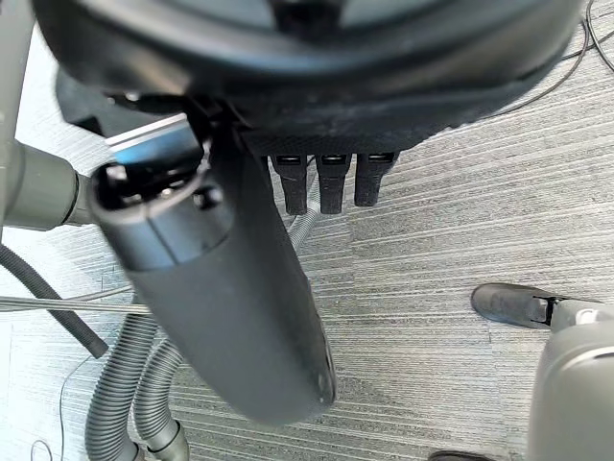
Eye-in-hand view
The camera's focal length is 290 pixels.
Question: So is the surface at (520, 206) further from the camera than 87cm, would you say? Return a boolean.
Answer: false

Question: Find the depth of the surface at (594, 59). Tell me briefly.
Answer: The distance from the camera to the surface at (594, 59) is 50.0cm.

Question: Kindly provide the distance between the surface at (531, 185) and the surface at (594, 59). Tell me briefly.
Answer: Going straight from the surface at (531, 185) to the surface at (594, 59) covers 25.0cm.

